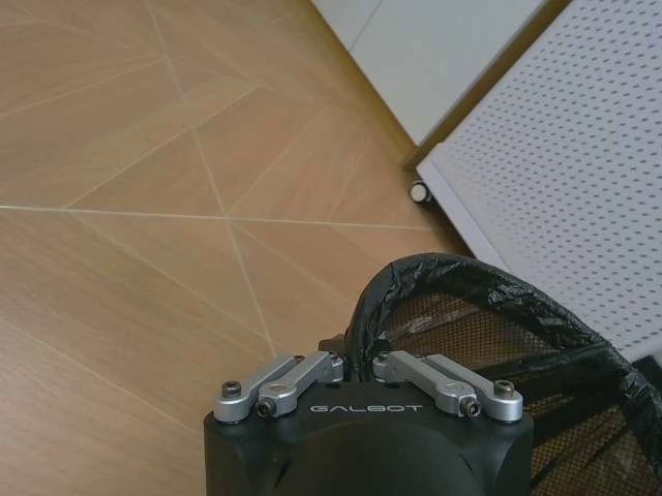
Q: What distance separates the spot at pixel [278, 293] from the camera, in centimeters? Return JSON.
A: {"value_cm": 57.3}
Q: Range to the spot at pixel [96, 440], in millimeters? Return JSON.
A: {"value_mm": 358}
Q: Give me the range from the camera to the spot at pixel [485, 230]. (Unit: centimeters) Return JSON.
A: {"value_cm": 82.7}
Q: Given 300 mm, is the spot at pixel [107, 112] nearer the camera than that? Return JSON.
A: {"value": false}
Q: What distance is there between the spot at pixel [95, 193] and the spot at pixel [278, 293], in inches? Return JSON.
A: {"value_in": 10.6}
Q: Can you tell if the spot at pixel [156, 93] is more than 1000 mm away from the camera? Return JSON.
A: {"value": false}
